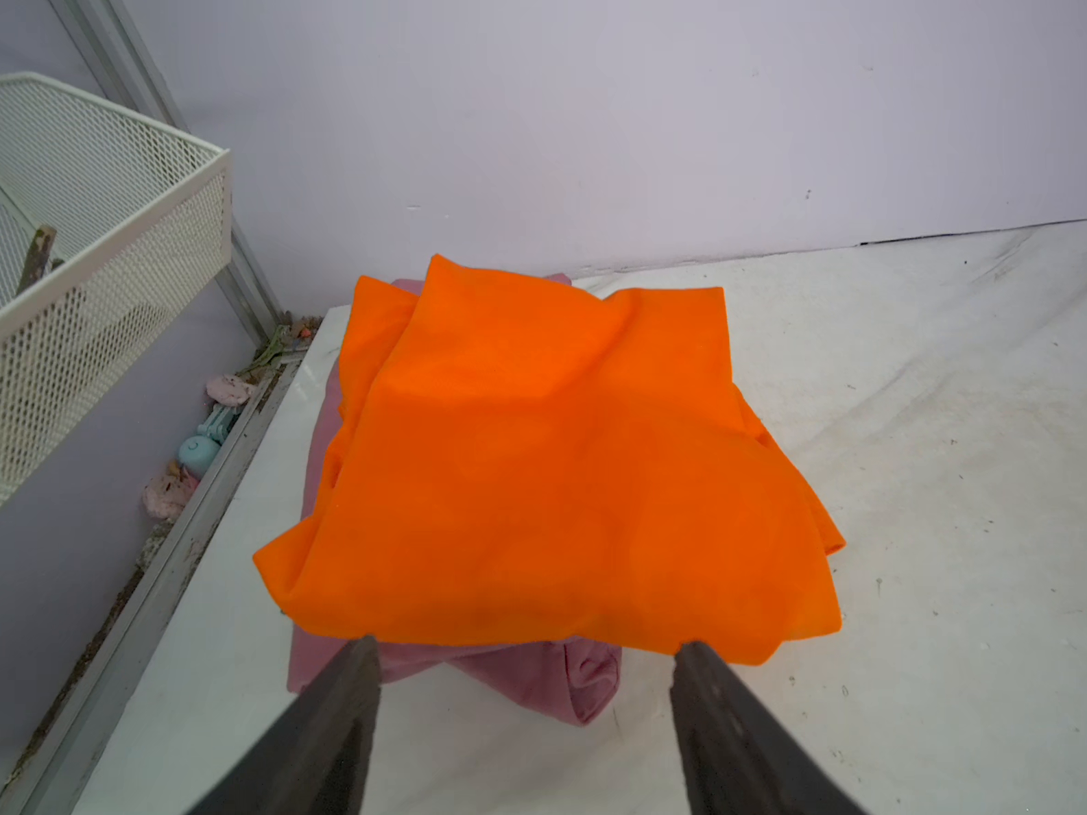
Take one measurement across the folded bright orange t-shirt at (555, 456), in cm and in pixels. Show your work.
Real size ≈ 16.5 cm
Endpoints: (544, 639), (567, 286)
Apparent size = √((567 - 544)² + (639 - 286)²) = 354 px
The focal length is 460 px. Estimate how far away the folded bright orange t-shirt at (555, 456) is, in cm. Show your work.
Distance = focal length × real size / apparent size = 460 × 16.5 / 354 = 21.4 cm
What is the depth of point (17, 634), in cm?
27.1
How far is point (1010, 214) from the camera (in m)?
0.418
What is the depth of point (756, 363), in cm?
35.1
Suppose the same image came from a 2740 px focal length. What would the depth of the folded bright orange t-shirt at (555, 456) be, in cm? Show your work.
Distance = focal length × real size / apparent size = 2740 × 16.5 / 354 = 127.7 cm
